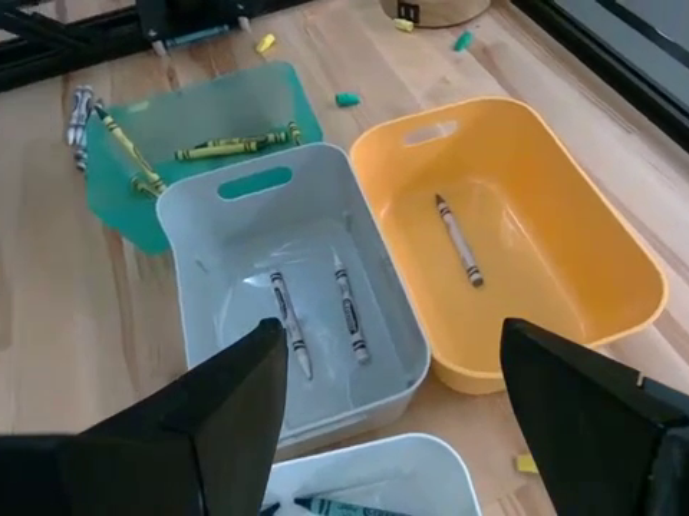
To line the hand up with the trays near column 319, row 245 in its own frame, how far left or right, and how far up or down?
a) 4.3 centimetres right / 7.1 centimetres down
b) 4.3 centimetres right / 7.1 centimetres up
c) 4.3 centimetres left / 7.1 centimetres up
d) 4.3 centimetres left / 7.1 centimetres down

d

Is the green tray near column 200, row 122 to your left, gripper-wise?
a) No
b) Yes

b

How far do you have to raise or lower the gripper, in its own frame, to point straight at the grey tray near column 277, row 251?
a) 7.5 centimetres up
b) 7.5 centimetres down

b

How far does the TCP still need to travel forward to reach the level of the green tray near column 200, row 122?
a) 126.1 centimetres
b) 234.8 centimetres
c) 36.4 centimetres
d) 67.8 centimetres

c

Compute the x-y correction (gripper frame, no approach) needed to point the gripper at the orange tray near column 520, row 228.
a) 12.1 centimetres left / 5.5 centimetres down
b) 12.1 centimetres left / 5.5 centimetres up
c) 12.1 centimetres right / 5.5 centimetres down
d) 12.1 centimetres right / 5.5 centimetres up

c

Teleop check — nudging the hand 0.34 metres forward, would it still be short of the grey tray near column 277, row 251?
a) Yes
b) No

b

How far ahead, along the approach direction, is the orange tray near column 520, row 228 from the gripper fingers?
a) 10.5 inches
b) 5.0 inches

a

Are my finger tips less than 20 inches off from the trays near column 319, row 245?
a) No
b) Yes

b

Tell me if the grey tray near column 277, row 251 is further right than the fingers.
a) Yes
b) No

b

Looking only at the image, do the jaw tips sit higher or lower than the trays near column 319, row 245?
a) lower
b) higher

a

